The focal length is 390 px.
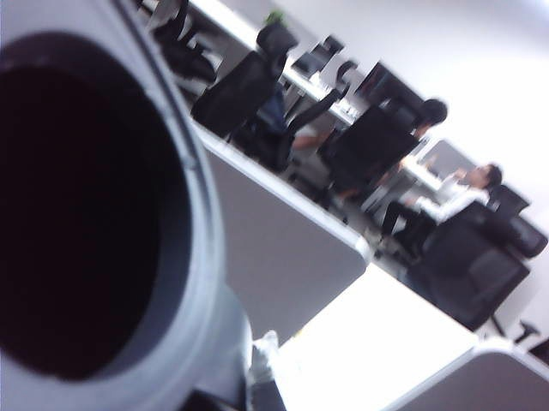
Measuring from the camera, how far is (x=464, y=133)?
3.822 meters

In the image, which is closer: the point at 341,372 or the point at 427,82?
the point at 341,372

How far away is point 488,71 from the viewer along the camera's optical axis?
3.656 meters

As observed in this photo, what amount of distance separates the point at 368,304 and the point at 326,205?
2.096 metres

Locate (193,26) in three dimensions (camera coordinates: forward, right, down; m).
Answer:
(2.551, -0.560, -1.162)

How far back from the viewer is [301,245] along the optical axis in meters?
0.457

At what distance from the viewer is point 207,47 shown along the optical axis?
2.565m

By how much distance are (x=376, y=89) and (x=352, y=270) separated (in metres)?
3.402

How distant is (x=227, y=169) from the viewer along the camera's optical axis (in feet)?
1.382

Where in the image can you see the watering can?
(206, 282)

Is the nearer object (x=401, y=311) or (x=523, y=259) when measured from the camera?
(x=401, y=311)

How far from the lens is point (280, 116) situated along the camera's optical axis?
233.4 centimetres

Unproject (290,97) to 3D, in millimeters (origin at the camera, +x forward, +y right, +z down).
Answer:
(2873, 80, -790)

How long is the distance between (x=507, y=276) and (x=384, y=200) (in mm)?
1953

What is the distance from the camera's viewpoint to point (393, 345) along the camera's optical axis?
1.009 metres

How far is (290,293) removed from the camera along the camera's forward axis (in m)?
0.494

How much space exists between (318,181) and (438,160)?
4.604 feet

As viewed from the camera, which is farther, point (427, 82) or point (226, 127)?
point (427, 82)
